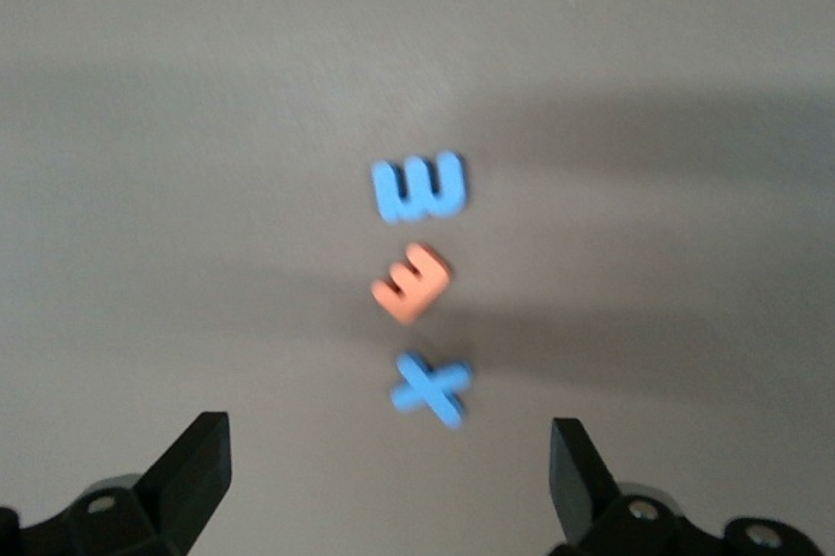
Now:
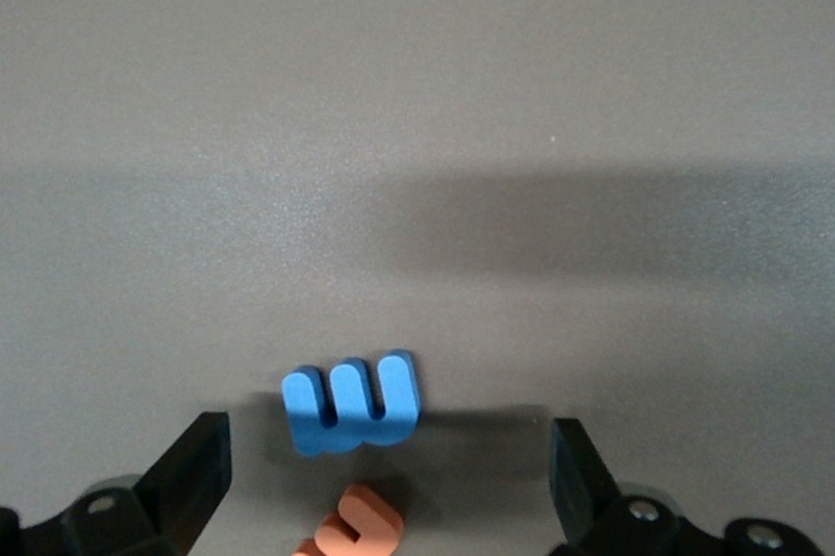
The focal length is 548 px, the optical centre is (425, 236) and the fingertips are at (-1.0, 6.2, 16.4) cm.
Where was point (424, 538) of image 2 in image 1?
[487, 375]
